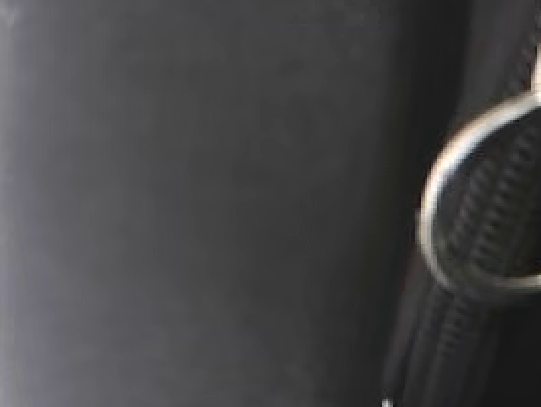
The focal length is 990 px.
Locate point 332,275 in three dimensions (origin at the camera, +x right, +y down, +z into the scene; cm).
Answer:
(0.8, 0.9, 12.2)

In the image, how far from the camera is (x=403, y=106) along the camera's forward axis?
110mm

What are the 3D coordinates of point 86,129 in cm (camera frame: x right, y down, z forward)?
(-2.4, -1.0, 13.7)

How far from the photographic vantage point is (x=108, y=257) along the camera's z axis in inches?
5.54

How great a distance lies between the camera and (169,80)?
0.420 ft

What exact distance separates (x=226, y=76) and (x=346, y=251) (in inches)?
1.01

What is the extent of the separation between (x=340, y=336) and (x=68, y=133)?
0.046 meters

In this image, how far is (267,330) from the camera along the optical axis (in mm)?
129

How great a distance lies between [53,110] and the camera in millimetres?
138

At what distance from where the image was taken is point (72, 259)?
144 mm

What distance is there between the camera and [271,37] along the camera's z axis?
11.8cm

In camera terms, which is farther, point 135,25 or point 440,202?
point 135,25

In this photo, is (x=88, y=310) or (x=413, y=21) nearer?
(x=413, y=21)

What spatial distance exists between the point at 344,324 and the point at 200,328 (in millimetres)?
23

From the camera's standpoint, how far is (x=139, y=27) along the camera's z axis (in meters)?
0.128

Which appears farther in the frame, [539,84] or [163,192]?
[163,192]

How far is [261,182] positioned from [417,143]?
2.3 centimetres

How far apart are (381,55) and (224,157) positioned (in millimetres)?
27

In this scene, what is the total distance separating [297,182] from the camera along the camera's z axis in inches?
4.77

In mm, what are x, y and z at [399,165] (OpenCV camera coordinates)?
(14, -4, 112)

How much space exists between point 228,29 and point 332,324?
38mm
